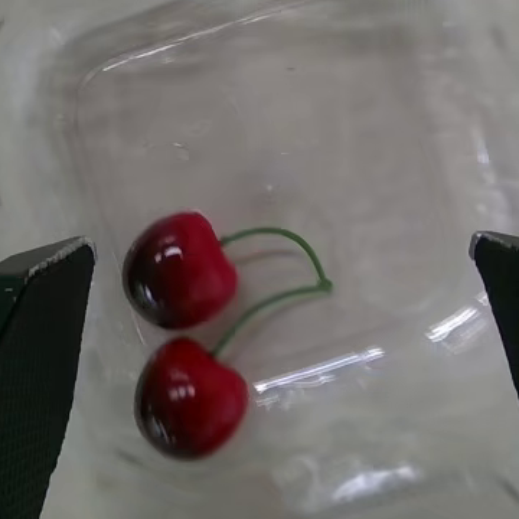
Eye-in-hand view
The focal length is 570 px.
If this image had been mistakenly mirrored left-to-right, on which side of the green stem near x=323, y=286 would the red cherry near x=192, y=400 appear, right or left?
right

A graduated filter darkens the photo progressively toward its top edge. Which of the red cherry near x=192, y=400 or the green stem near x=323, y=286 gets darkened more?
the green stem

Would light from a torch held at the green stem near x=323, y=286 have to travel left or right across the picture to reach the red cherry near x=192, y=400?
left

If your eyes travel down the frame, which of the red cherry near x=192, y=400 or the green stem near x=323, y=286 is the final one they meet?
the red cherry

